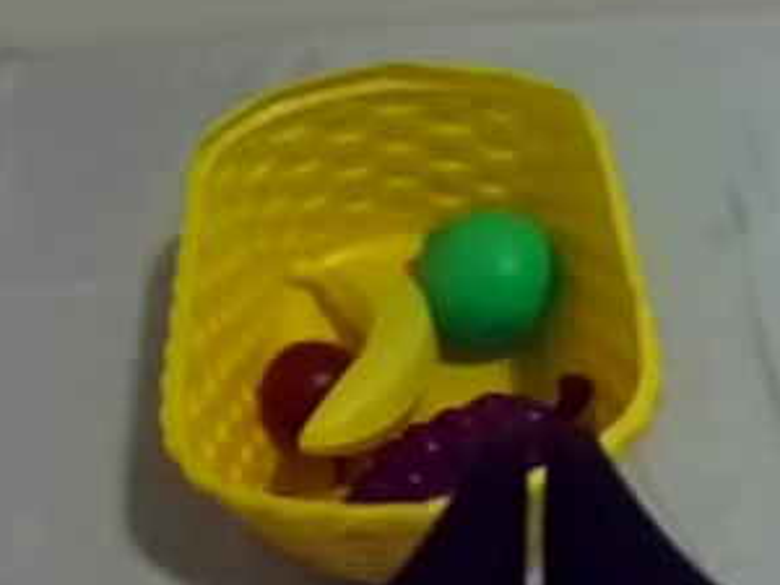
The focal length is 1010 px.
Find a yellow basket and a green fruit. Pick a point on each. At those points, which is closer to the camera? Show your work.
Yellow basket: pixel (224, 396), depth ≈ 40.2 cm
Green fruit: pixel (487, 276), depth ≈ 44.8 cm
Compare the depths: 40.2 < 44.8
Closer: yellow basket
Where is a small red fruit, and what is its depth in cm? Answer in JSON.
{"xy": [295, 386], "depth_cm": 42.6}
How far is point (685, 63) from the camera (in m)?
0.63
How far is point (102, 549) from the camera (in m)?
0.41
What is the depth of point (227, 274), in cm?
43.7
